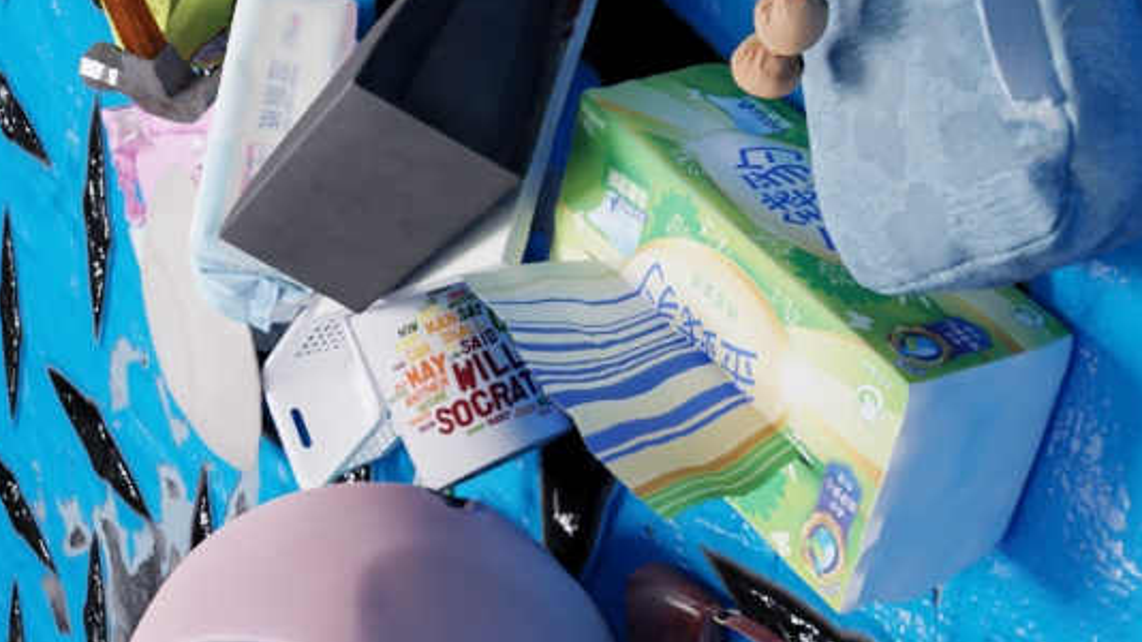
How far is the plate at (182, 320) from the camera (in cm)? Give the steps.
Edges: (153, 189), (254, 476)
True span ≈ 18.2 cm
Span in the image = √((254 − 153)² + (476 − 189)²) = 304 px
Focal length ≈ 1960 px
Distance from the camera = focal length × true span ÷ span in the image = 1960 × 18.2 ÷ 304 = 117.3 cm
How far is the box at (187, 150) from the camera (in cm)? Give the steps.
Edges: (132, 106), (266, 351)
True span ≈ 17.4 cm
Span in the image = √((266 − 132)² + (351 − 106)²) = 279 px
Distance from the camera = focal length × true span ÷ span in the image = 1960 × 17.4 ÷ 279 = 122.2 cm
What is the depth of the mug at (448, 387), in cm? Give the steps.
Edges: (409, 297), (486, 469)
True span ≈ 9.0 cm
Span in the image = √((486 − 409)² + (469 − 297)²) = 188 px
Distance from the camera = focal length × true span ÷ span in the image = 1960 × 9.0 ÷ 188 = 93.8 cm
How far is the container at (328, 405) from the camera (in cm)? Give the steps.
Edges: (301, 312), (362, 466)
True span ≈ 8.9 cm
Span in the image = √((362 − 301)² + (466 − 312)²) = 166 px
Distance from the camera = focal length × true span ÷ span in the image = 1960 × 8.9 ÷ 166 = 105.1 cm
